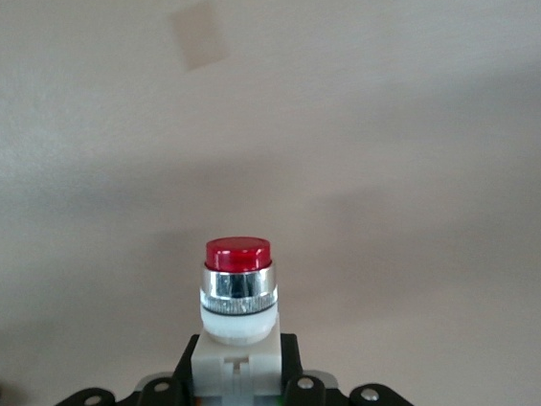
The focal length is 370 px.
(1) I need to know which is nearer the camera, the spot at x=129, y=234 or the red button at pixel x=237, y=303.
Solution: The red button at pixel x=237, y=303.
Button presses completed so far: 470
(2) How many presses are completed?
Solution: 470 button presses have been completed so far.
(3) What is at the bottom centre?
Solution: A push button
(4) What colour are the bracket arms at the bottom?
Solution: Black
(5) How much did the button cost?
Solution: Can't tell from the photo
